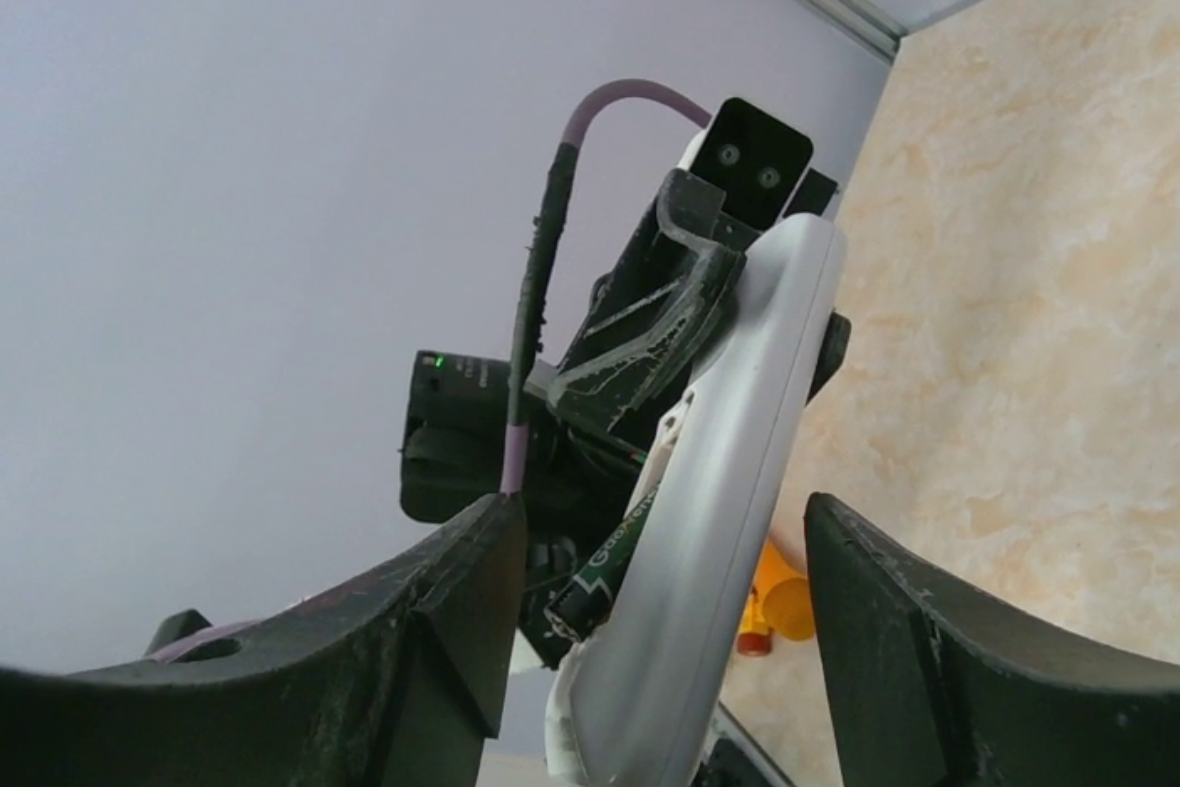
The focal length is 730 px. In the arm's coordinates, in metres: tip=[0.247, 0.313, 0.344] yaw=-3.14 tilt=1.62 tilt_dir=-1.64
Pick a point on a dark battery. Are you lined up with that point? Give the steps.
Dark battery: pixel (578, 611)
Where the gripper would land if lowered vertically: (660, 507)
Error right in the picture ≈ -0.013 m
Error up in the picture ≈ -0.020 m
Picture right, in the arm's axes = (cos(yaw), sin(yaw)) = (cos(-3.14), sin(-3.14)) = (-1.000, -0.002)
Picture up, in the arm's axes = (-sin(yaw), cos(yaw)) = (0.002, -1.000)
Move = error right × picture right + error up × picture up = -0.013 × (-1.000, -0.002) + (-0.020) × (0.002, -1.000) = (0.013, 0.020) m
New position = tip + move = (0.247, 0.313) + (0.013, 0.020) = (0.260, 0.333) m
Length of the move = √(0.013² + 0.020²) = 0.024 m
Lined up (within 0.02 m)? 0.024 ≥ 0.02, so no
